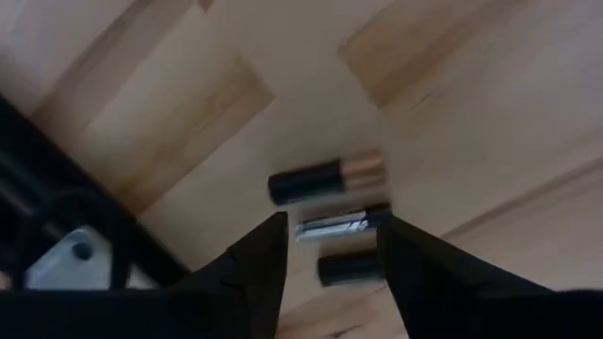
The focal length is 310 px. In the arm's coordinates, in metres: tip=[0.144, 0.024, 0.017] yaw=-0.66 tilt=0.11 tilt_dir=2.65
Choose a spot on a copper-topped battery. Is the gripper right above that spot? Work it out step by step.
Copper-topped battery: pixel (349, 173)
Where the gripper would land: (333, 193)
Error right in the picture ~ 0.007 m
Error up in the picture ~ 0.013 m
Picture right, in the arm's axes = (cos(yaw), sin(yaw)) = (cos(-0.66), sin(-0.66)) = (0.790, -0.613)
Picture up, in the arm's axes = (-sin(yaw), cos(yaw)) = (0.613, 0.790)
Move = error right * picture right + error up * picture up = 0.007 * (0.790, -0.613) + 0.013 * (0.613, 0.790) = (0.013, 0.006) m
New position = tip + move = (0.144, 0.024) + (0.013, 0.006) = (0.157, 0.030) m
Length of the move = sqrt(0.013**2 + 0.006**2) = 0.014 m
Lined up (within 0.02 m)? 0.014 < 0.02, so yes
